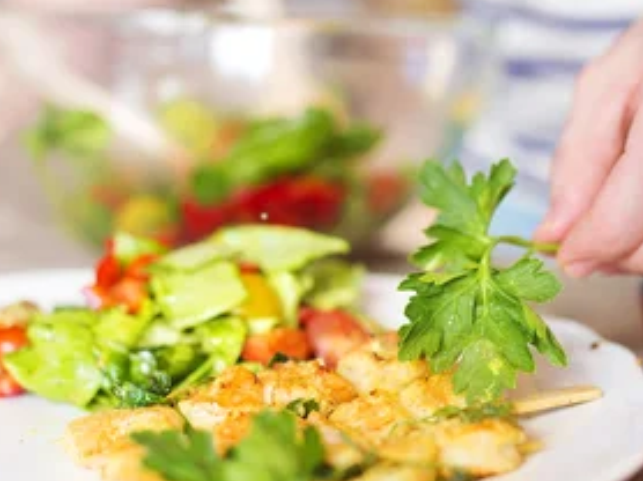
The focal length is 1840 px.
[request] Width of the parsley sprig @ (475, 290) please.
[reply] roughly 4.5 cm
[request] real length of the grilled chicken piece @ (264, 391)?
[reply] roughly 5.0 cm
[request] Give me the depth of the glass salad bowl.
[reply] roughly 81.2 cm
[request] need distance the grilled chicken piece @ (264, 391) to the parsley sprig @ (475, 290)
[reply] roughly 7.0 cm
